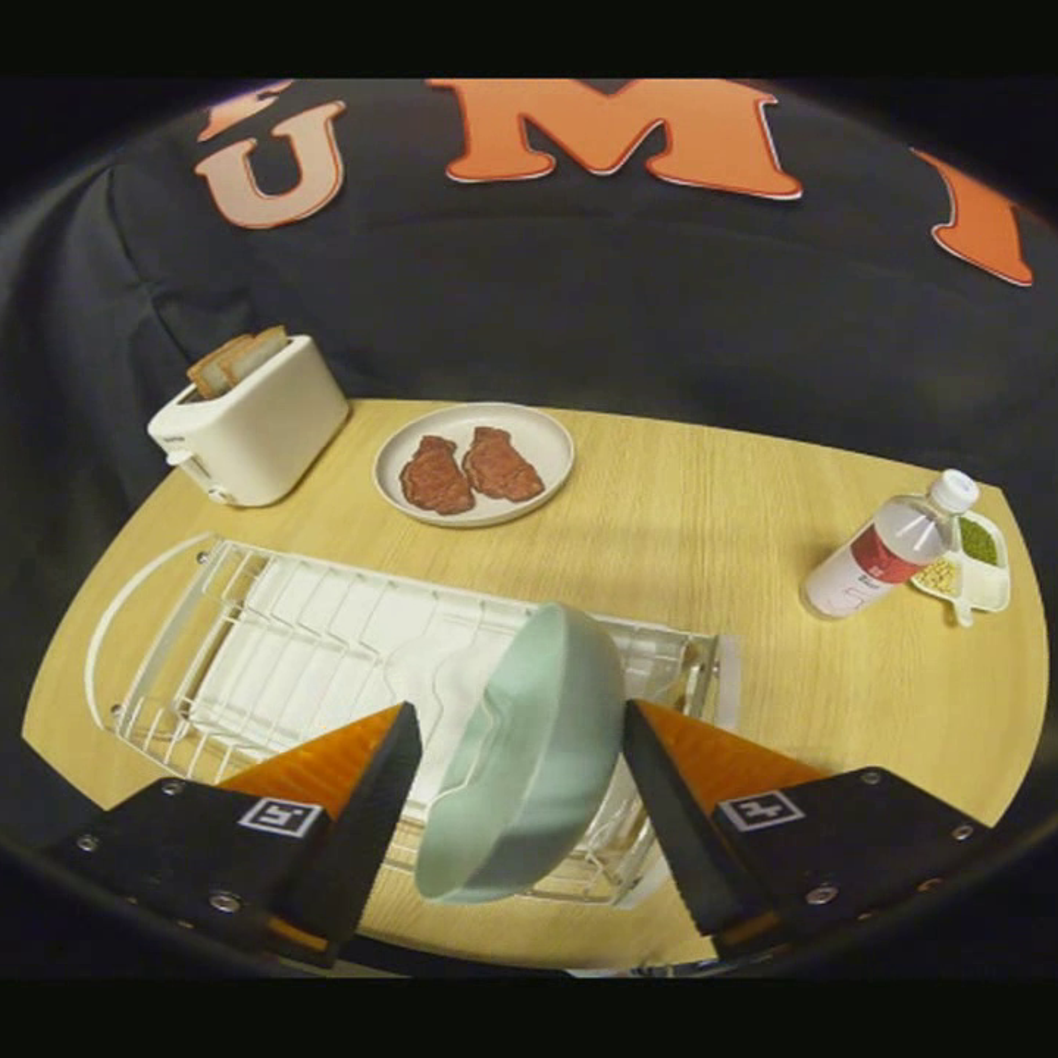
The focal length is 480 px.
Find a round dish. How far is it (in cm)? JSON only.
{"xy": [540, 438], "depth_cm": 47.6}
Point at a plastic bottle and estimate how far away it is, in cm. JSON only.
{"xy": [905, 538], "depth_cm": 22.4}
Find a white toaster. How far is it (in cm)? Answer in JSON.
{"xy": [246, 438], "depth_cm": 39.9}
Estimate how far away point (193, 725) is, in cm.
34.6
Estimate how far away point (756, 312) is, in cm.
40.6
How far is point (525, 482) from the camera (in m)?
0.43
